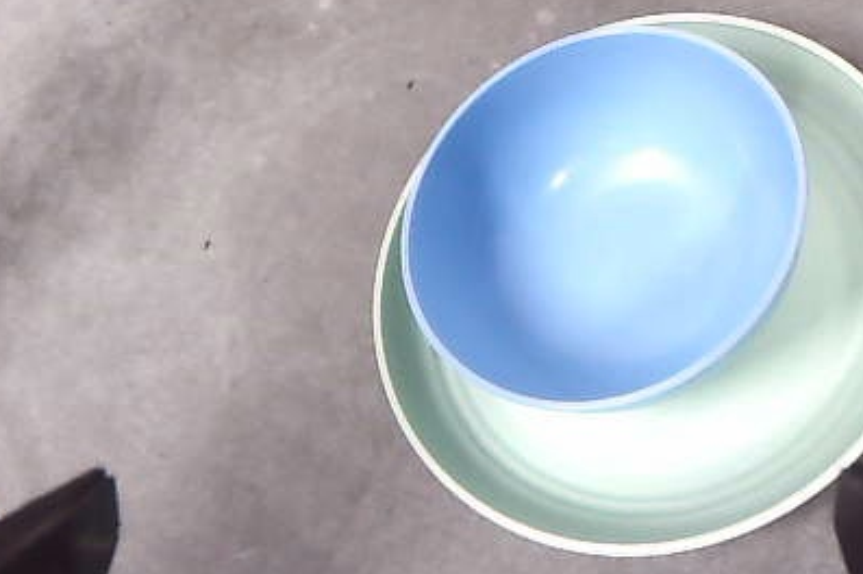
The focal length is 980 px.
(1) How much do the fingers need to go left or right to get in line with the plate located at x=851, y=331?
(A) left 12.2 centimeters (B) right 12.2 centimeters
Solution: B
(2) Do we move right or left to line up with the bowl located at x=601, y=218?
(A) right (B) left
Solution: A
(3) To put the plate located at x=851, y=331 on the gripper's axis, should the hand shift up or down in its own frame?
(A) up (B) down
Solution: B
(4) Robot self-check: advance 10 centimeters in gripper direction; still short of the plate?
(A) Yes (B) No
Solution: A
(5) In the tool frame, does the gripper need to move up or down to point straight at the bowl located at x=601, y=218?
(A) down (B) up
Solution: A
